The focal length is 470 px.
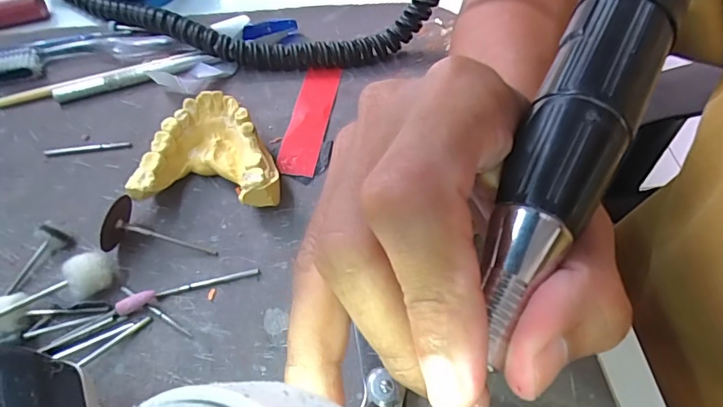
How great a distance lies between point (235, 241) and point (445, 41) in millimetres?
176

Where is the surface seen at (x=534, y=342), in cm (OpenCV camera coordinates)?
(3.6, 2.9, 9.7)

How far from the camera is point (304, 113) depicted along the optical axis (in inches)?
10.07

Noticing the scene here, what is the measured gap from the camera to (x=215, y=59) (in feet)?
0.896

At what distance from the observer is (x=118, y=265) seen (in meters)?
0.211

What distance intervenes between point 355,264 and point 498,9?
0.182 meters

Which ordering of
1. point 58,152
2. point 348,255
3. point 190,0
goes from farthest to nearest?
point 190,0, point 58,152, point 348,255

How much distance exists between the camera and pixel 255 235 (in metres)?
0.217

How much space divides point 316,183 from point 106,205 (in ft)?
0.339

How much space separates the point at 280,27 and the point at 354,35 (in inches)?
1.83

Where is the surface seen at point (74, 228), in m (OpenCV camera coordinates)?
(-0.136, 0.012, 0.222)

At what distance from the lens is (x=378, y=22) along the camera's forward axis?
29.9cm

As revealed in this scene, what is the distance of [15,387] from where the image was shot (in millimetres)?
131

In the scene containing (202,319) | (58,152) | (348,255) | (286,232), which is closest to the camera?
(348,255)

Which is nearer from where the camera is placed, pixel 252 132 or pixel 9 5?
pixel 252 132

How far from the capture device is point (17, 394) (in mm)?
130

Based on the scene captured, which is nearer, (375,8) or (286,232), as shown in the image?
(286,232)

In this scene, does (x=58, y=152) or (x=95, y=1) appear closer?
(x=58, y=152)

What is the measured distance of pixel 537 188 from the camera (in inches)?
4.33

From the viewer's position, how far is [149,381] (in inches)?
7.13

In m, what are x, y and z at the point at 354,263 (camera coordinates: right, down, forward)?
(-0.001, 0.013, 0.102)

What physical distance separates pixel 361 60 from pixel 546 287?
20.4 cm

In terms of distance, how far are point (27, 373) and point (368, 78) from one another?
0.690 feet
